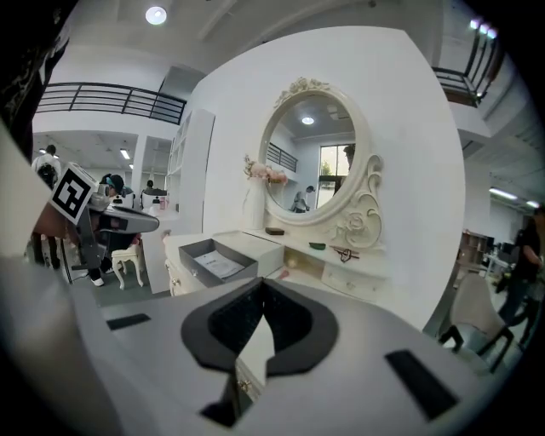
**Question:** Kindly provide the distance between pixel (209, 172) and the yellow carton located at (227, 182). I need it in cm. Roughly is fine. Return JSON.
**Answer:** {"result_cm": null}

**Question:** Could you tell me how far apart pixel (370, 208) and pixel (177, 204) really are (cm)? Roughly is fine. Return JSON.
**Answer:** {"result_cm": 190}

